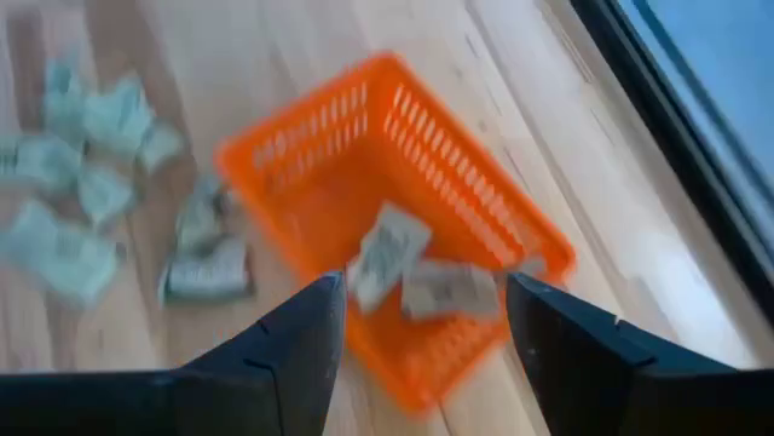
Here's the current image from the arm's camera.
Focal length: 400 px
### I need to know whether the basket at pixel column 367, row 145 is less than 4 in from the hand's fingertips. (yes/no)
no

